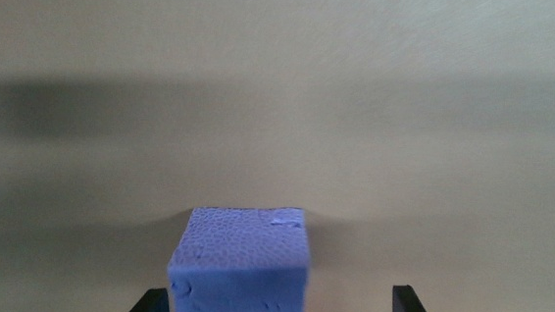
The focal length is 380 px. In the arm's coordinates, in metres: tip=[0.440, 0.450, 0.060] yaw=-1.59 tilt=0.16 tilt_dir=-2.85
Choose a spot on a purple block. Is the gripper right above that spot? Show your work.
Purple block: at (241, 304)
Spot straight below the gripper: (282, 291)
Error right in the image: about -0.017 m
Error up in the image: about 0.003 m
Image right, in the arm's axes = (cos(yaw), sin(yaw)) = (cos(-1.59), sin(-1.59)) = (-0.019, -1.000)
Image up, in the arm's axes = (-sin(yaw), cos(yaw)) = (1.000, -0.019)
Move = error right * image right + error up * image up = -0.017 * (-0.019, -1.000) + 0.003 * (1.000, -0.019) = (0.003, 0.017) m
New position = tip + move = (0.440, 0.450) + (0.003, 0.017) = (0.443, 0.467) m
Length of the move = sqrt(0.003^2 + 0.017^2) = 0.017 m
Lined up (within 0.02 m)? 0.017 < 0.02, so yes
